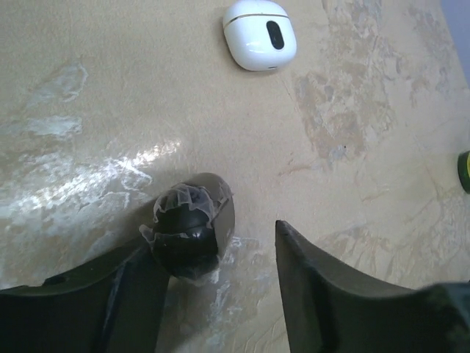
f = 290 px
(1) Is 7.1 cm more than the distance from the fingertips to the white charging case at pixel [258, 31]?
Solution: nope
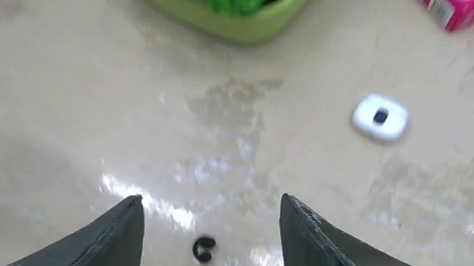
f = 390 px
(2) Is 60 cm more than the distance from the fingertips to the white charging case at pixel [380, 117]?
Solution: yep
